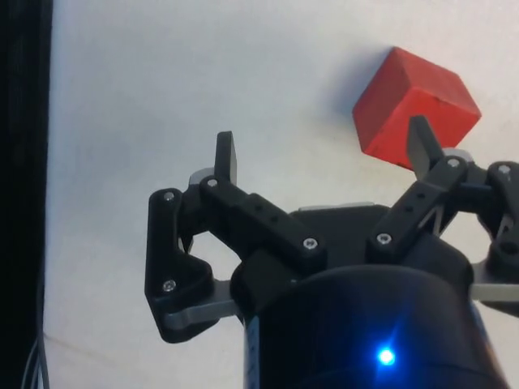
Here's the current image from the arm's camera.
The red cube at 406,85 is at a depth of 11 inches.
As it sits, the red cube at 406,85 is 2 inches tall.
